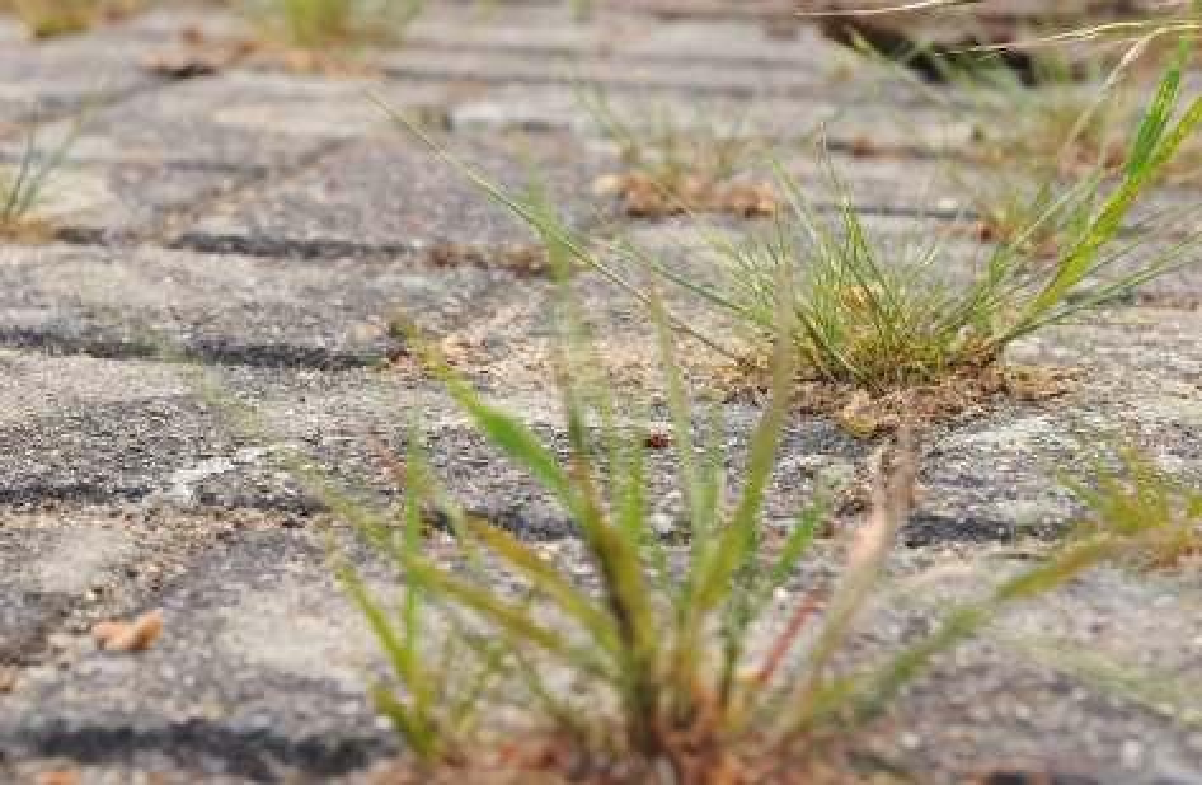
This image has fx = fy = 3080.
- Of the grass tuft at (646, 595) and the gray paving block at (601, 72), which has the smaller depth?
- The grass tuft is in front.
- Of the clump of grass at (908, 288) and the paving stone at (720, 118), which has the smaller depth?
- The clump of grass is in front.
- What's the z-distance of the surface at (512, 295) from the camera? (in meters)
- Estimated at 0.928 m.
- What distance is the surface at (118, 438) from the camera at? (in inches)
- 31.4 in or so.
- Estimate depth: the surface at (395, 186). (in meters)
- Somewhere near 1.066 m.
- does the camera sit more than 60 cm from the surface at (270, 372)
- yes
